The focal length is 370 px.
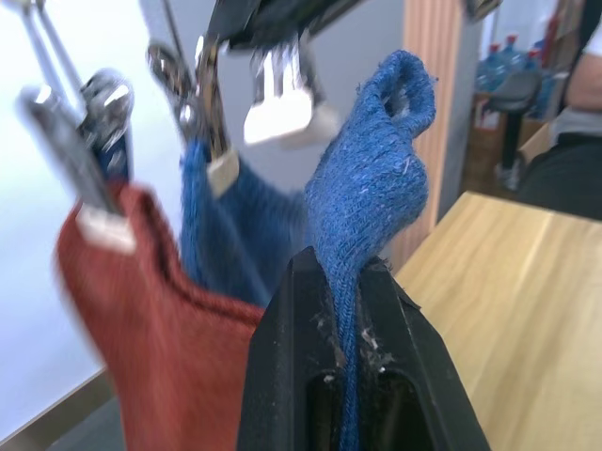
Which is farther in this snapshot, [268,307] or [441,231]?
[441,231]

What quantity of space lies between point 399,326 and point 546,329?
0.301m

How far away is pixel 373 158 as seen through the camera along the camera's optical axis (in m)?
0.080

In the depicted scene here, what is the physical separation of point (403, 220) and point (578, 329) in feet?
0.995

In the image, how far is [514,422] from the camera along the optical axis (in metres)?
0.238

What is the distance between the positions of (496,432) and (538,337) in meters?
0.094

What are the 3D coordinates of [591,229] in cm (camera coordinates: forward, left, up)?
(37.2, -30.6, -0.7)

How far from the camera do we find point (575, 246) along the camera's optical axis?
357mm

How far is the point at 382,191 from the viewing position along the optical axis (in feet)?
0.249

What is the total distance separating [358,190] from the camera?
0.077m

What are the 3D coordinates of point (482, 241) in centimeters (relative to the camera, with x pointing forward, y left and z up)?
(38.6, -19.8, -2.0)

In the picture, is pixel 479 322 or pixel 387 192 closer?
pixel 387 192

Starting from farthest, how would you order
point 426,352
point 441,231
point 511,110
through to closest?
point 511,110, point 441,231, point 426,352

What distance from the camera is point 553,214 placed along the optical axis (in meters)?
0.403

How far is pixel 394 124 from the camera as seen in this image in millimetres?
90

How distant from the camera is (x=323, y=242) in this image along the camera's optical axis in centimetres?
7.9

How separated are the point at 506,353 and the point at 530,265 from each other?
0.367ft

